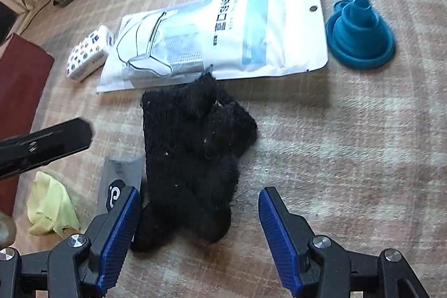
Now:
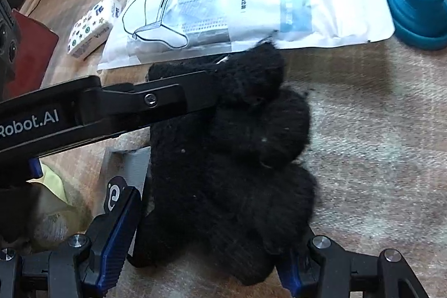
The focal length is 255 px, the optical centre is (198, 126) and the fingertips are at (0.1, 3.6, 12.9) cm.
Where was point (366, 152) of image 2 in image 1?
[310, 151]
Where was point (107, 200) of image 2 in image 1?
[109, 200]
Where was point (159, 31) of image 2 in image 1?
[149, 61]
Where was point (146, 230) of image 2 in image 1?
[143, 220]
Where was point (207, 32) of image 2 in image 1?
[187, 64]
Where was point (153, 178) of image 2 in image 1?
[147, 177]
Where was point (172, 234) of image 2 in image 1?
[164, 222]
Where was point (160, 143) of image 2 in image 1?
[152, 149]
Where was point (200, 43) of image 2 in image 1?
[181, 73]
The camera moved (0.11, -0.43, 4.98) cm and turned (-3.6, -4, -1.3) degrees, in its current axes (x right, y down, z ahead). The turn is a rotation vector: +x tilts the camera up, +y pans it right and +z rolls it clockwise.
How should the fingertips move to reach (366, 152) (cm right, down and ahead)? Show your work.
In image 1: (310, 151)
Lens distortion: too large to triangulate
Estimated depth: about 11.5 cm
Right of the camera: about 9.0 cm
Down from the camera: about 1.4 cm
Offset = (right, down, depth) - fingertips = (9.0, 1.4, 11.5) - (0.1, 3.6, 12.9) = (8.9, -2.2, -1.4) cm
If I closed now, would that point be between the fingertips? no
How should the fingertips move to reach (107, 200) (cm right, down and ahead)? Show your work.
In image 1: (109, 200)
Lens distortion: significant, but it mostly cancels in the depth
Without the rotation = (109, 200) rotated by (3.6, 4, 1.3) degrees = (128, 180)
Shift in x = 128 - 107 = 21 px
Pixels from centre = 128 - 198 = -70 px
Depth = (focal length * move right - pixels from centre * move ahead) / shift = (255 * 0.11 - (-70) * 4.98) / 21 = (28.05 - (-348.6)) / 21 = 376.65 / 21 = 17.9 cm
Right of the camera: about -6.9 cm
Down from the camera: about 5.7 cm
Offset = (right, down, depth) - fingertips = (-6.9, 5.7, 17.9) - (0.1, 3.6, 12.9) = (-7.0, 2.1, 5.0) cm
If I closed now, would that point be between the fingertips? no
